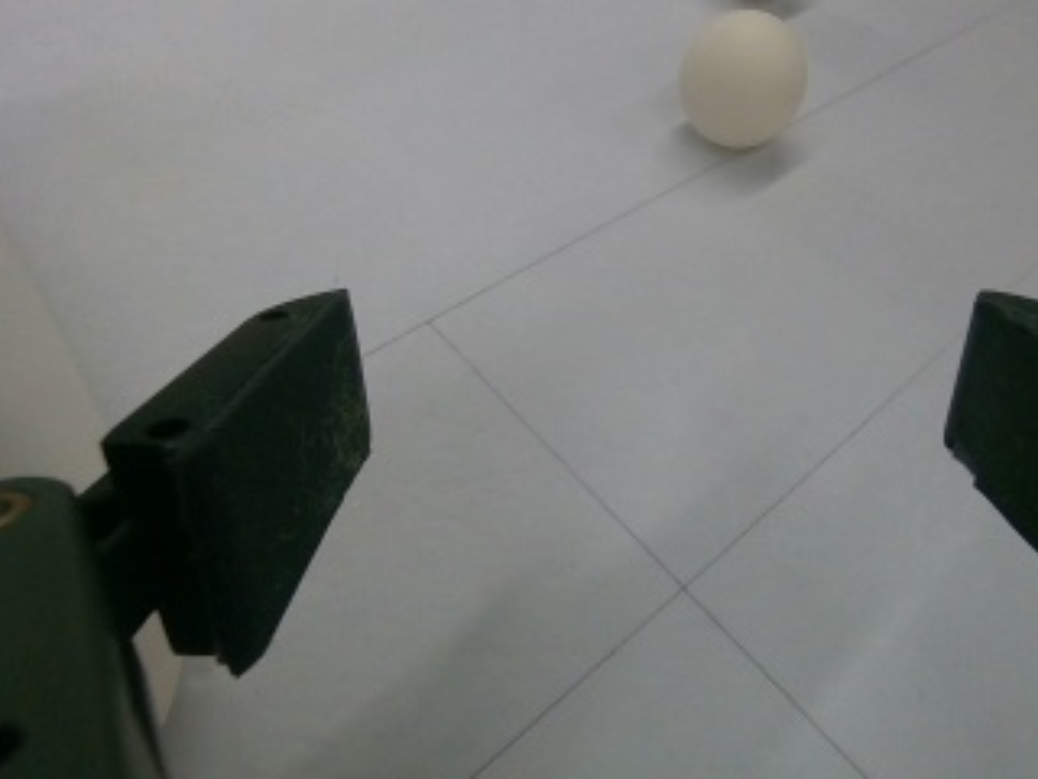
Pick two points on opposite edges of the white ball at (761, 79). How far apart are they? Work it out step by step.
Real size ≈ 3.7 cm
Edges: (682, 79), (806, 79)
Size in pixels = 806 - 682 = 124 px
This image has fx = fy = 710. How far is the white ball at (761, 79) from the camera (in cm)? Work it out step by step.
Distance from the camera = focal length * real size / size in pixels = 710 * 3.7 / 124 = 21.2 cm
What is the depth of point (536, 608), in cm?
13.7
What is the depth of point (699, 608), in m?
0.14
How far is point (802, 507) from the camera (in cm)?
15.4
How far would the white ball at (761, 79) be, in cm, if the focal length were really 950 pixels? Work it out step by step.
Distance from the camera = focal length * real size / size in pixels = 950 * 3.7 / 124 = 28.3 cm
